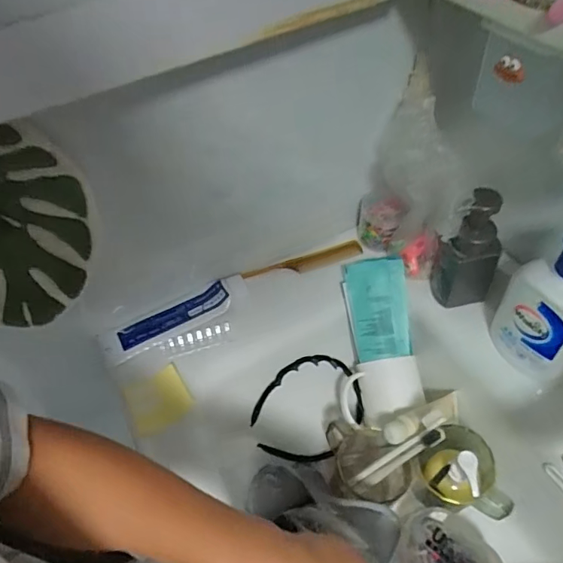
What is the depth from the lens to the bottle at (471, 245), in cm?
54.9
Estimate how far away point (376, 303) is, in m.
0.597
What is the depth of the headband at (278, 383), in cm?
61.5
